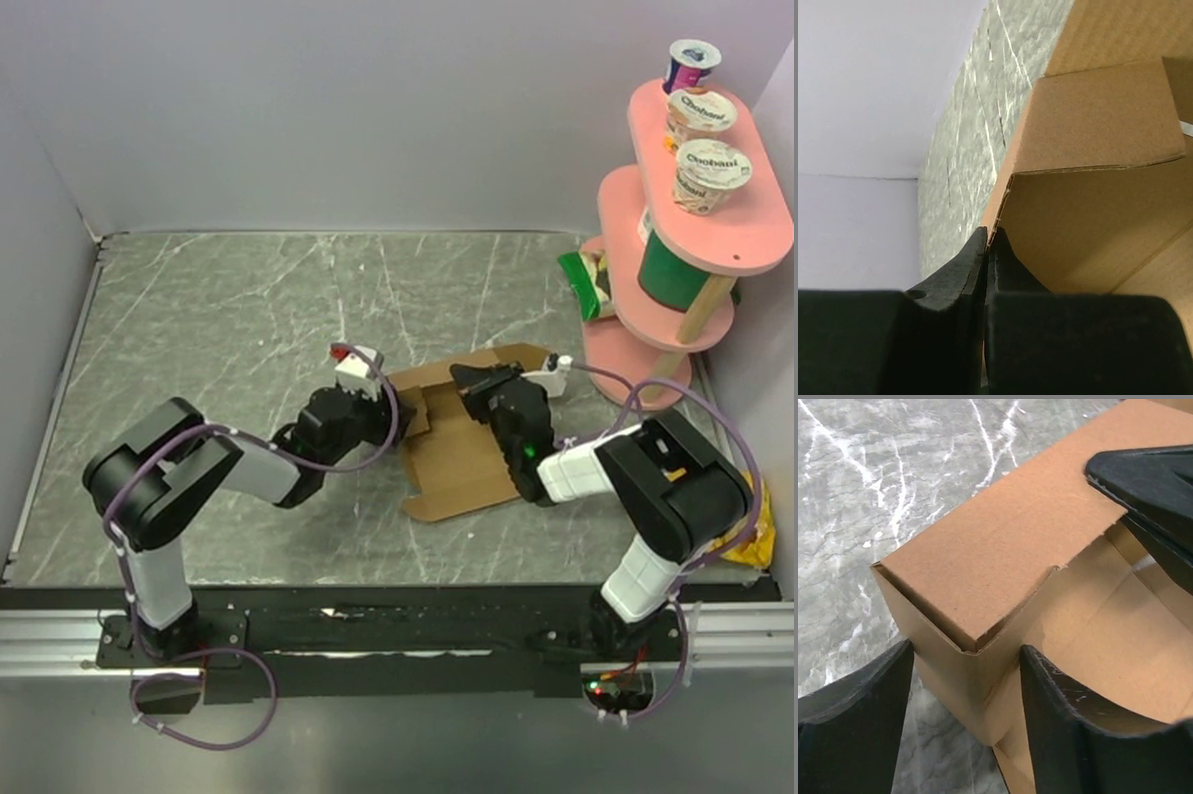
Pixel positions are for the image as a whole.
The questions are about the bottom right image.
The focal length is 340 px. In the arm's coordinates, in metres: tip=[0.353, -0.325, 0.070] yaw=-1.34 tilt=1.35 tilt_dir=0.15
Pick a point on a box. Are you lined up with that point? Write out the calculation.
Box: at (981, 565)
Spot straight below the gripper: (966, 651)
Gap right in the image ≈ -0.008 m (measured in the arm's xy plane; from this camera angle, the point appears right of the landing spot)
Gap up in the image ≈ 0.019 m
Image right, in the arm's axes = (cos(yaw), sin(yaw)) = (cos(-1.34), sin(-1.34)) = (0.229, -0.973)
Image up, in the arm's axes = (-sin(yaw), cos(yaw)) = (0.973, 0.229)
Move = gap right × image right + gap up × image up = -0.008 × (0.229, -0.973) + 0.019 × (0.973, 0.229) = (0.017, 0.012) m
New position = tip + move = (0.353, -0.325) + (0.017, 0.012) = (0.370, -0.313) m
Distance to move = √(0.017² + 0.012²) = 0.021 m
Lined up (within 0.02 m)? 0.021 ≥ 0.02, so no
